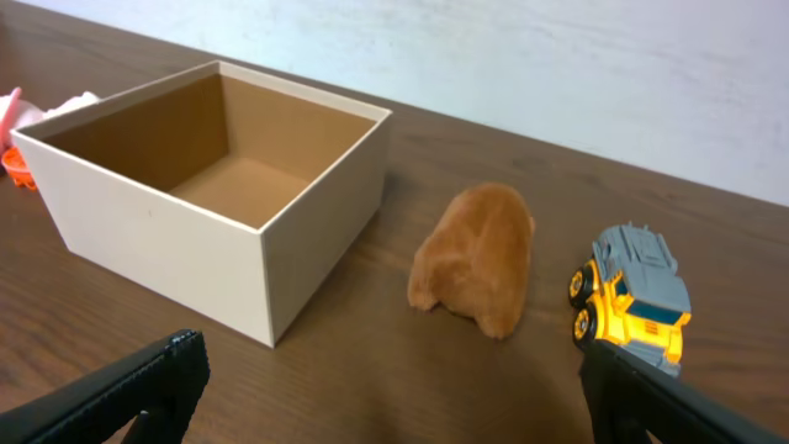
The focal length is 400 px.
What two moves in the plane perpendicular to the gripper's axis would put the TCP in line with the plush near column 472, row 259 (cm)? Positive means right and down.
[5, 6]
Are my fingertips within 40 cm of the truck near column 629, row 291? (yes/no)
yes
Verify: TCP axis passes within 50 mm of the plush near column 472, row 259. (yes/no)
no
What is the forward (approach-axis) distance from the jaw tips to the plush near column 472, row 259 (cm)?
15
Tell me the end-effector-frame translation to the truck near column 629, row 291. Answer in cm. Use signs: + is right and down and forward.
[15, 8, 14]
